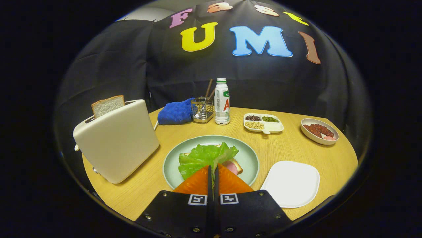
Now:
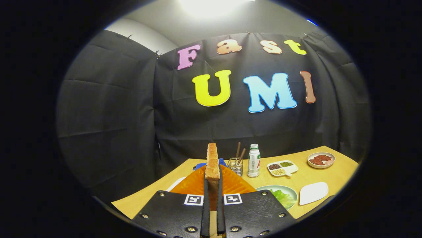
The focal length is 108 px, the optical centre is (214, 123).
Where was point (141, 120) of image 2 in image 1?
[132, 73]
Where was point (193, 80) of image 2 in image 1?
[181, 33]
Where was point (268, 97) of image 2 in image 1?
[257, 42]
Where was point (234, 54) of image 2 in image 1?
[224, 12]
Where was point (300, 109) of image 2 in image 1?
[298, 64]
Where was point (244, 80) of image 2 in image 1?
[231, 29]
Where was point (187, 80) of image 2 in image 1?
[176, 34]
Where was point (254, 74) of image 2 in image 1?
[242, 25]
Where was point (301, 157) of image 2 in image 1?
[293, 119]
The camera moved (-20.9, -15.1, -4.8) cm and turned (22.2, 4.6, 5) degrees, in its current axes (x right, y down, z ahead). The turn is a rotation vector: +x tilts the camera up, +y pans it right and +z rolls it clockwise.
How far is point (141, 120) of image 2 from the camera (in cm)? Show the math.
In image 1: (132, 73)
Lens distortion: too large to triangulate
Depth ≈ 82.4 cm
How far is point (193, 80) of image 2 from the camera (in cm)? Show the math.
In image 1: (181, 33)
Lens distortion: too large to triangulate
Depth ≈ 84.5 cm
